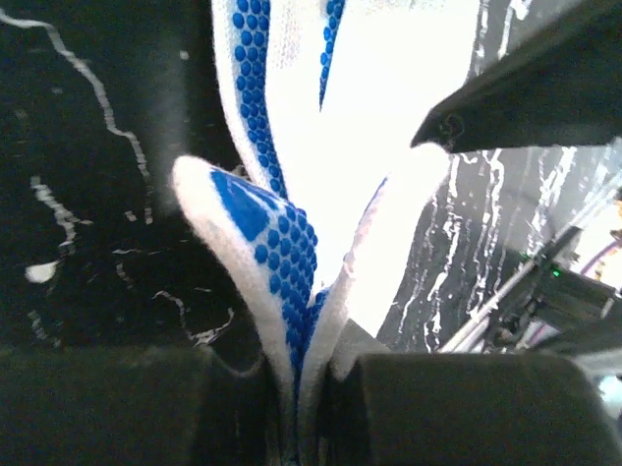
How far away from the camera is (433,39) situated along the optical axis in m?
0.146

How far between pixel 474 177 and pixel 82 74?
0.210m

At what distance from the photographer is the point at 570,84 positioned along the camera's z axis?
0.274ft

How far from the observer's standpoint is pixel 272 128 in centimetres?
11.0

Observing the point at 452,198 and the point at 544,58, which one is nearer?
the point at 544,58

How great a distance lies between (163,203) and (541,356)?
97 mm

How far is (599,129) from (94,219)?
134 mm

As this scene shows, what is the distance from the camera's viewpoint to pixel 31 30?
7.5cm

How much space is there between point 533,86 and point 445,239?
0.532 ft

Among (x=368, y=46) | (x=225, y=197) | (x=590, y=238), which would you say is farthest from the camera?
(x=590, y=238)

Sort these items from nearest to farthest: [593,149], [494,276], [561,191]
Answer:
[494,276] < [561,191] < [593,149]

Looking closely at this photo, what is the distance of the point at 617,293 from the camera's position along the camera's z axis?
373 mm

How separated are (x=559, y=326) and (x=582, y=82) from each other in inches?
15.05

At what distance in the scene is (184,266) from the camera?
0.118 metres

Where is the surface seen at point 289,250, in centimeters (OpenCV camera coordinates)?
(-0.5, 0.4, 8.2)

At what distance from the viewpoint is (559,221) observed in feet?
1.335

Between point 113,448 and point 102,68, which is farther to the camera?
point 102,68

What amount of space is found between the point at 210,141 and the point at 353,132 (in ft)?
0.163

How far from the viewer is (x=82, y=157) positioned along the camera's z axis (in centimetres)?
8.9

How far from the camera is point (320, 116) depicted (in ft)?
0.405

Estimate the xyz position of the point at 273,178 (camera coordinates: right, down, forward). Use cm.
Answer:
(-1.1, -1.6, 11.2)

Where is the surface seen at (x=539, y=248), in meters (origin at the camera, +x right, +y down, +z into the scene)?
(0.233, 0.016, 0.394)
